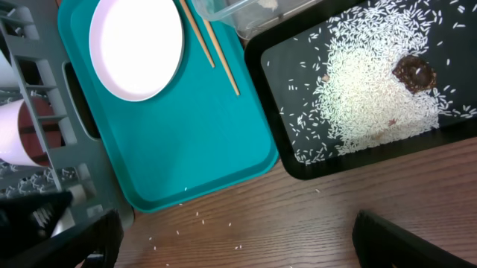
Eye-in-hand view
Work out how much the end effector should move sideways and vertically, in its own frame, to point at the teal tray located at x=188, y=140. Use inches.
3.1 in left, then 4.0 in down
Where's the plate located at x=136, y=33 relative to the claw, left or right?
left
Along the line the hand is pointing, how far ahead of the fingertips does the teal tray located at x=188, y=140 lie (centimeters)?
27.7 cm
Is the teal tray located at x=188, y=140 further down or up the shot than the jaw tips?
up
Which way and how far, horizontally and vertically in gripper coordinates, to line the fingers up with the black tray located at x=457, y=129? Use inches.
9.3 in right, then 1.3 in down
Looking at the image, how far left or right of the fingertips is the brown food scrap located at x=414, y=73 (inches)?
7.5 in right
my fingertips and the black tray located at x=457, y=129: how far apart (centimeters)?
28.9 cm
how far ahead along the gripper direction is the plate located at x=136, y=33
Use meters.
0.354 m
